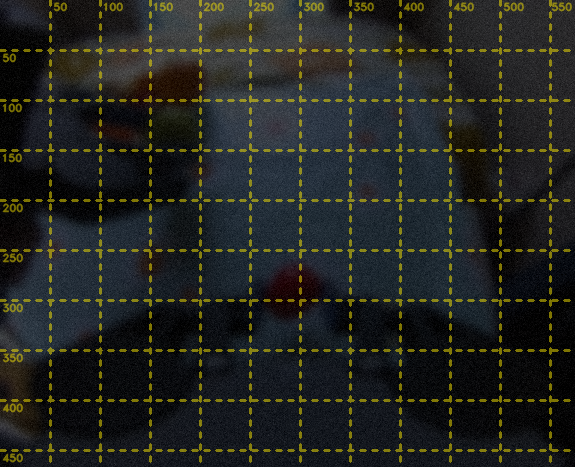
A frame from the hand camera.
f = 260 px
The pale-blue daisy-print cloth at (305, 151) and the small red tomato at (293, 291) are 0.172 meters apart.
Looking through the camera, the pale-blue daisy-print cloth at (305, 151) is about 0.267 meters away.
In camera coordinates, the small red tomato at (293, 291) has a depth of 0.133 meters.
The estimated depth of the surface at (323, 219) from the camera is 0.224 meters.
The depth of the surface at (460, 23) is 0.672 meters.
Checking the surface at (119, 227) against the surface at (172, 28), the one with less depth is the surface at (119, 227).
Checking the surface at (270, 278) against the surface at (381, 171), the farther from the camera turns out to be the surface at (381, 171).
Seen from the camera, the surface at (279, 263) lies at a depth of 0.206 meters.
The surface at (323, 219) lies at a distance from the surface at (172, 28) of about 1.773 meters.
